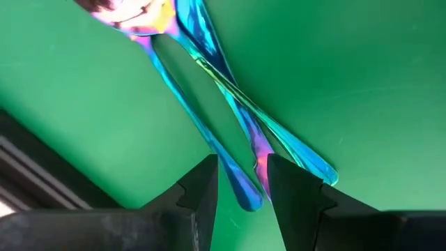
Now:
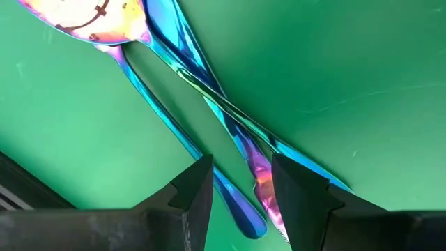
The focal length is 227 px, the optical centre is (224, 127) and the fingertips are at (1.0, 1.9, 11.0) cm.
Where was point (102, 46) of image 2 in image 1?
[133, 36]
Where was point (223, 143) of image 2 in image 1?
[230, 125]
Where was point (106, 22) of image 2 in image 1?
[144, 18]
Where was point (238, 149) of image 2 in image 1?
[244, 132]
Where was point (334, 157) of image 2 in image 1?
[323, 142]
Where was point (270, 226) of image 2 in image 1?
[265, 200]
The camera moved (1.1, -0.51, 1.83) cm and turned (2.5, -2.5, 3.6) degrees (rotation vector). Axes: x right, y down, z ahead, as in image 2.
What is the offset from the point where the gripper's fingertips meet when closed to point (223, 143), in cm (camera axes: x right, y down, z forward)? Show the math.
Same point in image 1: (230, 125)
Lens distortion: small
With the camera's turn undone = (230, 125) rotated by (-2.5, 2.5, -3.6) degrees = (240, 134)
Disparity in x = 240 - 223 = 17 px
Pixels from centre = 240 - 224 = 16 px
Depth = (focal length * move right - pixels from centre * move ahead) / disparity = (227 * 1.1 - 16 * 1.83) / 17 = (249.7 - 29.28) / 17 = 220.42 / 17 = 13.0 cm
Right of the camera = (x - centre x) * depth / focal length = (223 - 224) * 13.0 / 227 = -0.1 cm
Down from the camera = (y - centre y) * depth / focal length = (143 - 127) * 13.0 / 227 = 0.9 cm
From the fingertips = (right, down, depth) - fingertips = (-0.1, 0.9, 13.0) - (1.0, 1.9, 11.0) = (-1.1, -1.0, 2.0) cm
If I closed now, would that point be between the fingertips? no
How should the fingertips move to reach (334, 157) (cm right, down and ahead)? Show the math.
Same point in image 1: (323, 142)
Lens distortion: small, but the parallax is too slight for a reliable depth
Depth by eye ~ 12.4 cm
Right of the camera = (x - centre x) * depth / focal length = (334 - 224) * 12.4 / 227 = 6.0 cm
Down from the camera = (y - centre y) * depth / focal length = (157 - 127) * 12.4 / 227 = 1.6 cm
From the fingertips = (right, down, depth) - fingertips = (6.0, 1.6, 12.4) - (1.0, 1.9, 11.0) = (5.0, -0.3, 1.4) cm
If I closed now, would that point be between the fingertips? no
